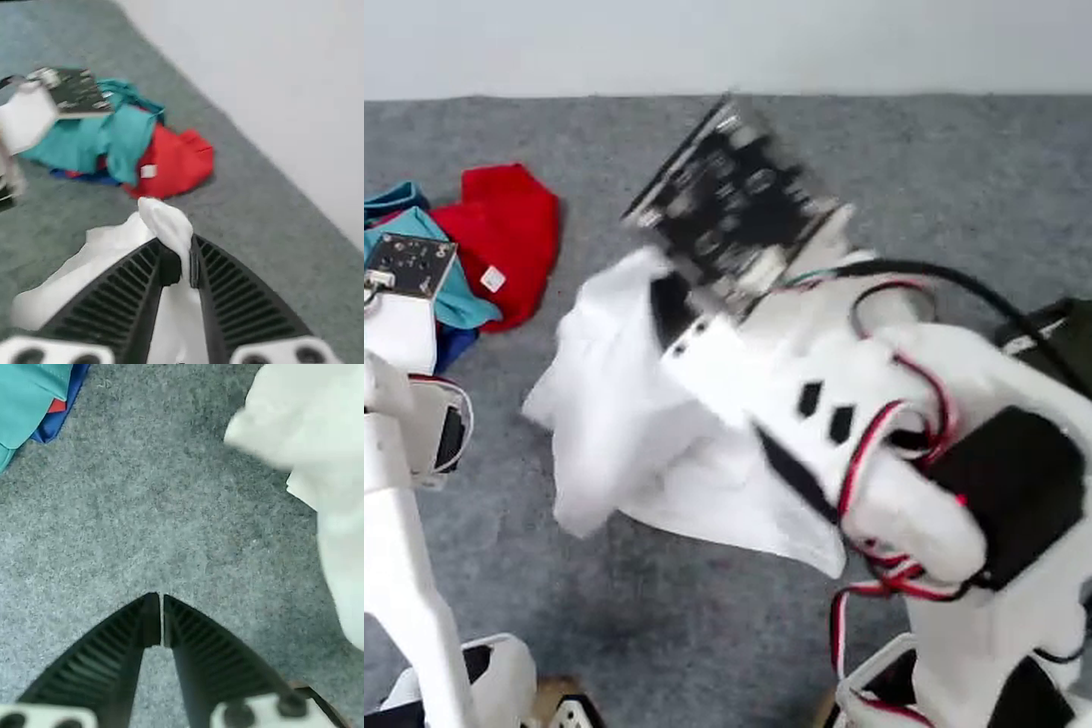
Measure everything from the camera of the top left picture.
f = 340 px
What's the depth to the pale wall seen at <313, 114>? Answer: Estimated at 0.520 m.
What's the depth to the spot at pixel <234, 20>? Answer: Estimated at 0.553 m.
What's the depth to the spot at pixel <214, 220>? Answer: Estimated at 0.474 m.
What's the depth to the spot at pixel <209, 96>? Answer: Estimated at 0.648 m.
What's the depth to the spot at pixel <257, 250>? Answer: Estimated at 0.463 m.
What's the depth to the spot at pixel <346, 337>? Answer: Estimated at 0.421 m.
